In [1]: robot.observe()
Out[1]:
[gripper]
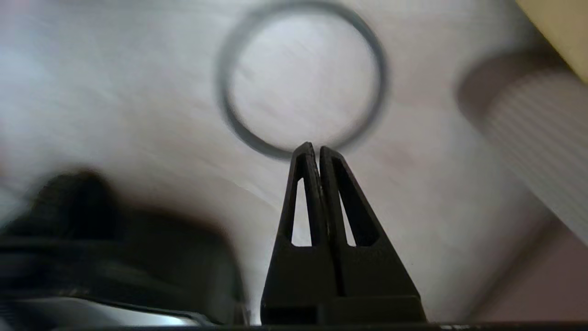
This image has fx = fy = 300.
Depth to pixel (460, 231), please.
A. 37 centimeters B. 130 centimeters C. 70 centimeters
C
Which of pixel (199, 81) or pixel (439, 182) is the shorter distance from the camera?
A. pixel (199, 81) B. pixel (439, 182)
A
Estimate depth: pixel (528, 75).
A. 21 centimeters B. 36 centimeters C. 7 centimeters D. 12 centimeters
B
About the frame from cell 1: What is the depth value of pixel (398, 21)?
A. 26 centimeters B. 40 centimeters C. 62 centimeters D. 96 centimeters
B
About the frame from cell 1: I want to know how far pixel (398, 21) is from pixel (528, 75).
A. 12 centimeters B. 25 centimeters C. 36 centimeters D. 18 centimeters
D
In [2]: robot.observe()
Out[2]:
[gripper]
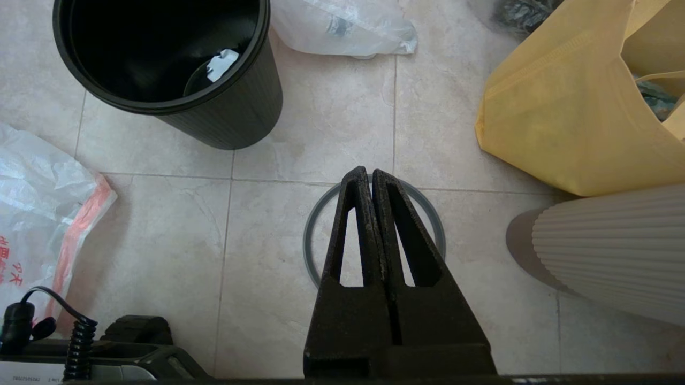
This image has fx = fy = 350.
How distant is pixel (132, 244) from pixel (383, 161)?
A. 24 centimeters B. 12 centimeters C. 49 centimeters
C
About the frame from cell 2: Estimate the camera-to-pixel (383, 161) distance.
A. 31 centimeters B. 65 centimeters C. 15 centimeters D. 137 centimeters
B
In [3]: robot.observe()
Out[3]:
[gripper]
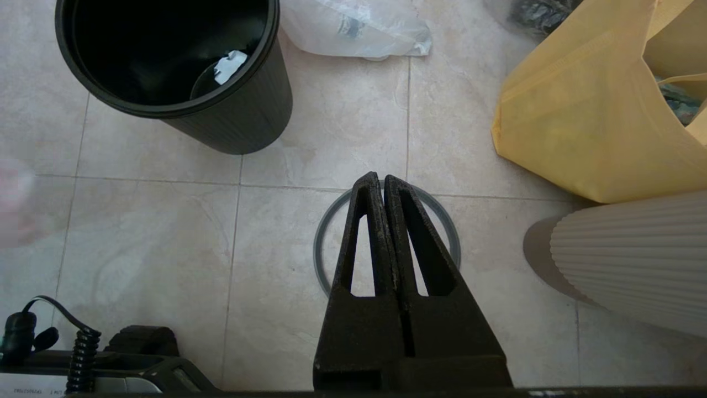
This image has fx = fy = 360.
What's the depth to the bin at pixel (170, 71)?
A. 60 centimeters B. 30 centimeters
A
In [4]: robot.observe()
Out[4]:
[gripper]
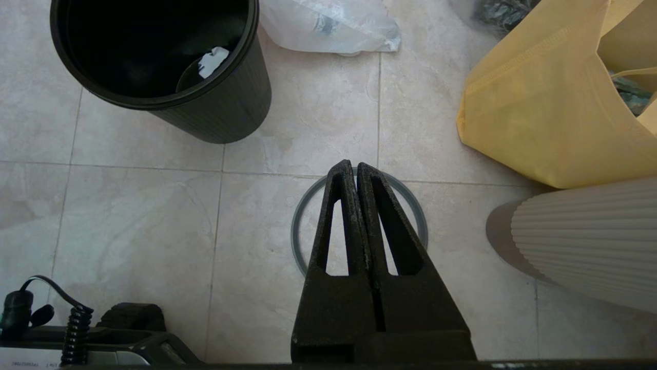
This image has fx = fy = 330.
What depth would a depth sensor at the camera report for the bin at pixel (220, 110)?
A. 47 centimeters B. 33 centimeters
A
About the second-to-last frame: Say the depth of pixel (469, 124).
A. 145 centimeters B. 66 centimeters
B
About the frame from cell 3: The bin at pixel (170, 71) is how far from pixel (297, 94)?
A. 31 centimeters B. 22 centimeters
B
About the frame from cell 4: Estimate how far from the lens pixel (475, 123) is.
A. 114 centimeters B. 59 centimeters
B
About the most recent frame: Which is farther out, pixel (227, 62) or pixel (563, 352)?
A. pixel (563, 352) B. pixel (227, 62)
A
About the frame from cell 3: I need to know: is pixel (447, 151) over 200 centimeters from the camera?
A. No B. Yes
A
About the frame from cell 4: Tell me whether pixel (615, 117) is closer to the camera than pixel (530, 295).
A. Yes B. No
A
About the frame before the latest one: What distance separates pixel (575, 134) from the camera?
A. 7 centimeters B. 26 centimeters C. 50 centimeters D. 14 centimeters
C
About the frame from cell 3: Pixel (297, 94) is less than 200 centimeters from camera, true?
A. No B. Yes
B
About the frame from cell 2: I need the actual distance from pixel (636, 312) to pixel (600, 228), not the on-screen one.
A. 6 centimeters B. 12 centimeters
B
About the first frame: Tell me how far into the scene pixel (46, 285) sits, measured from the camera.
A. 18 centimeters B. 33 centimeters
B
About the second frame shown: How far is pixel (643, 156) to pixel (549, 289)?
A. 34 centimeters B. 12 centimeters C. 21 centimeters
A
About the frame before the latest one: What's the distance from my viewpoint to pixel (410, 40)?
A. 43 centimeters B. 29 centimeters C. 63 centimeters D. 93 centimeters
C
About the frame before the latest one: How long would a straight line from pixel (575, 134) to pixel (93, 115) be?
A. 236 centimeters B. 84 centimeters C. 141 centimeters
B
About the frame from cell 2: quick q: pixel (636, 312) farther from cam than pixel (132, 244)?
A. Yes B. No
B
